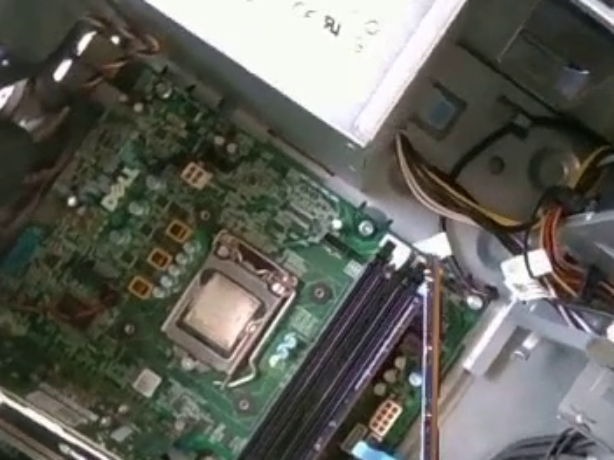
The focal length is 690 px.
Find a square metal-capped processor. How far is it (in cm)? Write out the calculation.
Position in the image: (242, 289)
Endpoints: (199, 360), (264, 254)
Span in pixels = √((264 − 199)² + (360 − 254)²) = 124 px
Real span ≈ 6.8 cm
Distance = focal length × real span / span in pixels = 690 × 6.8 / 124 = 37.8 cm
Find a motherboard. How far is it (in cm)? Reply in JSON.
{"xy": [168, 375], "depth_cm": 38.2}
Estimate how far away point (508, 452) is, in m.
0.400
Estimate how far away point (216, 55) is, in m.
0.246
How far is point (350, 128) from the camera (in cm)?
23.5
